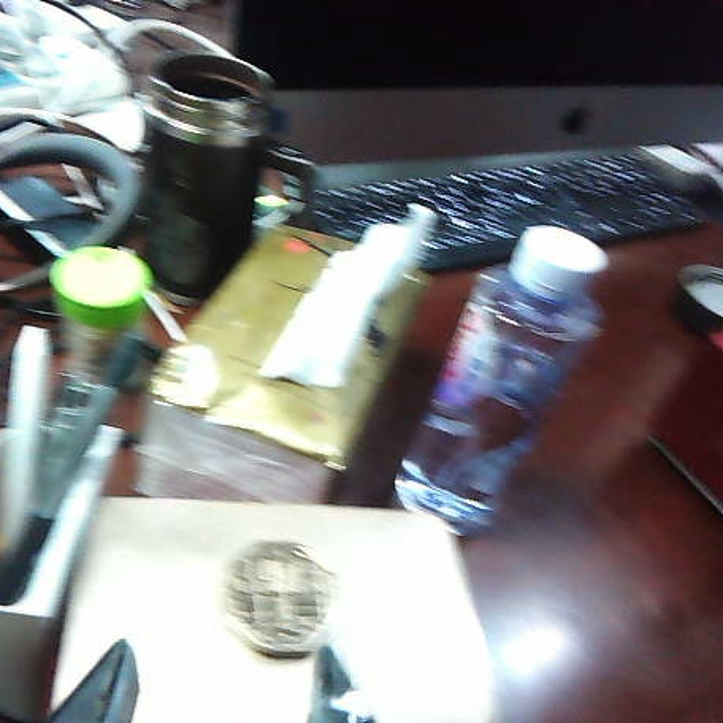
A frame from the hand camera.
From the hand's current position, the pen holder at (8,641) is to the left.
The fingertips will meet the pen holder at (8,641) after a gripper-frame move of 0.092 m left, 0.133 m down and 0.107 m forward.
